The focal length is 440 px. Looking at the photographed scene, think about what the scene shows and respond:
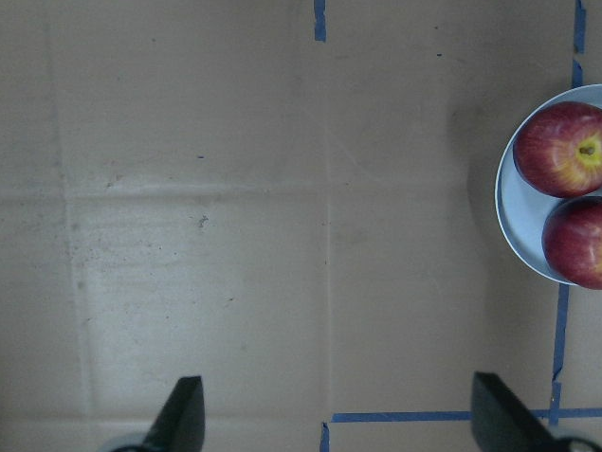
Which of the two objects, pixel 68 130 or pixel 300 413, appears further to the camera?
pixel 300 413

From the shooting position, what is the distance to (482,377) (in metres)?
0.139

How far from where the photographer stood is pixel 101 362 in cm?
44.6

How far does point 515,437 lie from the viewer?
115 millimetres

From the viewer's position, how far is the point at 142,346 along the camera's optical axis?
1.453 feet

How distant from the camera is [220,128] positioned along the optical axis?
41.0 cm

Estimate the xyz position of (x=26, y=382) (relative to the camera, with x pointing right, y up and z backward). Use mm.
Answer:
(-283, -161, -450)

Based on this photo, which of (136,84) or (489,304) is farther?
(489,304)

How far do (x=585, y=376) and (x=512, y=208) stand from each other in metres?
0.194

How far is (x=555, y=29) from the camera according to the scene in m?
0.392

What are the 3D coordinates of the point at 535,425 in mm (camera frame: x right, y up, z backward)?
(60, -51, -111)

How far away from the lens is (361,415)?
451 millimetres

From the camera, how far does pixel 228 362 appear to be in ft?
1.458

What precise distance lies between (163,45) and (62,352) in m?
0.318

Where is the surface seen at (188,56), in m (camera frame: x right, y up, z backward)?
(-0.102, 0.154, -0.400)

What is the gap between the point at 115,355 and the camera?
0.444 m

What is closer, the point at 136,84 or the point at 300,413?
the point at 136,84

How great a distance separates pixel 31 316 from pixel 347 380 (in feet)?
1.062

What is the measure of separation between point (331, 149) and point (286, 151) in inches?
1.64

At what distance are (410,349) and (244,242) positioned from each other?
7.74 inches

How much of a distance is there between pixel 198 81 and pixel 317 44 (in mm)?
113
